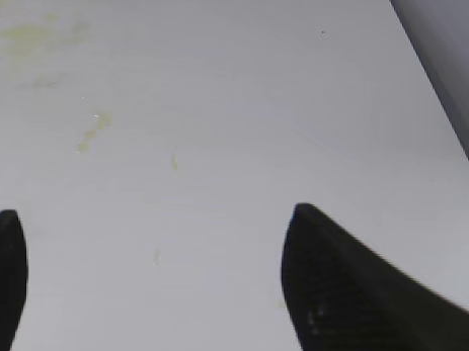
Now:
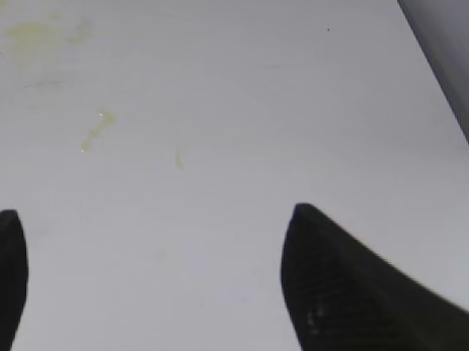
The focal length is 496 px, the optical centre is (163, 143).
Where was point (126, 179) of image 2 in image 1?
[122, 180]
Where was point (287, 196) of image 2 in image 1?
[282, 197]
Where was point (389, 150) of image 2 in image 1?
[383, 151]
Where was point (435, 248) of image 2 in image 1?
[428, 248]
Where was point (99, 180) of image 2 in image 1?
[95, 181]
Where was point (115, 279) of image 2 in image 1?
[111, 280]
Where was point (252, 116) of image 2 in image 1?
[248, 118]
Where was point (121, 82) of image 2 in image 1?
[116, 83]
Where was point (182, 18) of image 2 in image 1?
[178, 20]
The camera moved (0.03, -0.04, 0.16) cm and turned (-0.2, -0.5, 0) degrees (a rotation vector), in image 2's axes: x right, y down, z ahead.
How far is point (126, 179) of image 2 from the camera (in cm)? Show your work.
Same point in image 1: (122, 180)
Lens distortion: small
With the camera's turn undone = (122, 180) rotated by (0.2, 0.5, 0) degrees = (126, 178)
Shift in y = 178 - 179 = -1 px, too small to triangulate
Estimated depth: about 37.3 cm
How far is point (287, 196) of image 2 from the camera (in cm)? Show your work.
Same point in image 1: (282, 197)
Lens distortion: small
With the camera's turn undone = (282, 197) rotated by (0.2, 0.5, 0) degrees = (287, 195)
Shift in y = 195 - 196 = -1 px, too small to triangulate
Estimated depth: about 36.9 cm
